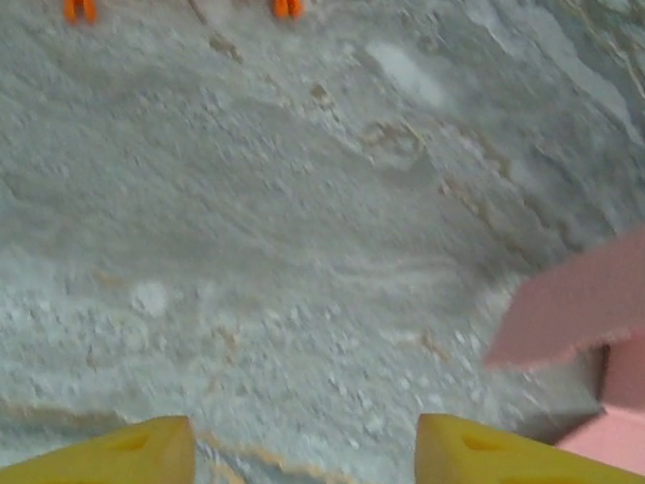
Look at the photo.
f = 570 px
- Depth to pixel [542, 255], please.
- approx. 20.9 centimeters
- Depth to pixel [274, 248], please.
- approx. 18.0 centimeters
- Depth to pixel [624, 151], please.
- approx. 22.3 centimeters
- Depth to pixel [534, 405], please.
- approx. 20.4 centimeters
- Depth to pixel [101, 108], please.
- approx. 16.7 centimeters
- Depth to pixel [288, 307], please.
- approx. 18.0 centimeters
